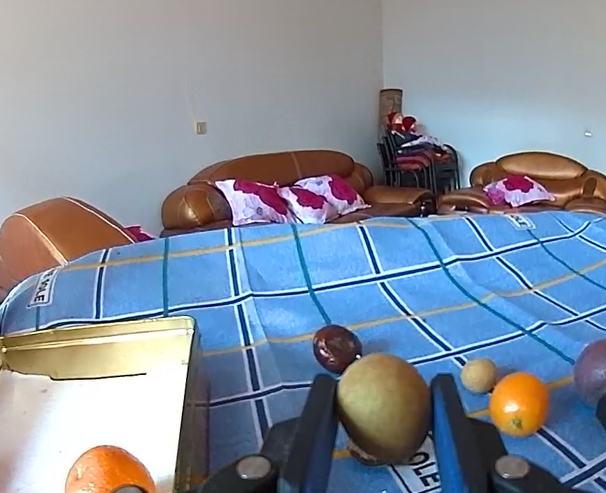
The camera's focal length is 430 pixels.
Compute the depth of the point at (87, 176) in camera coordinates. 2337 mm
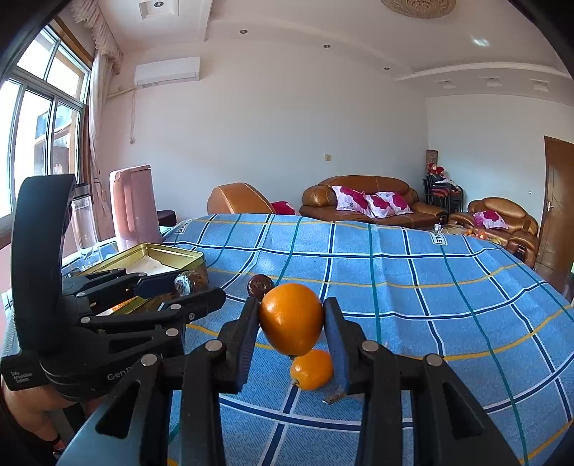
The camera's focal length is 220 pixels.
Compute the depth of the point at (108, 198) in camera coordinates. 1767 mm
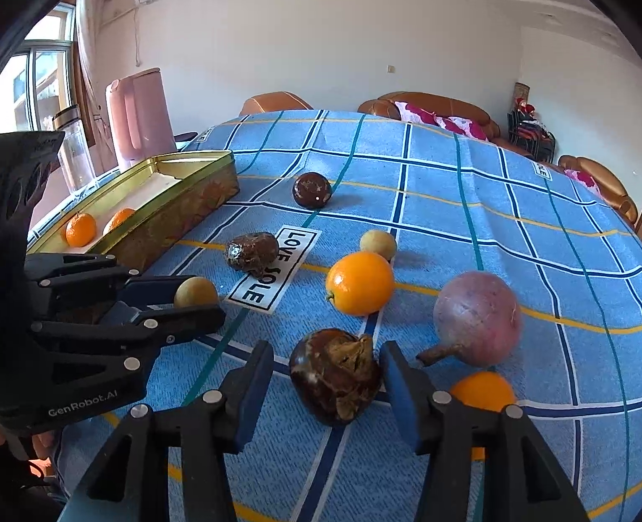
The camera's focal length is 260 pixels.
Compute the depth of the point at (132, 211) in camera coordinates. 198 mm
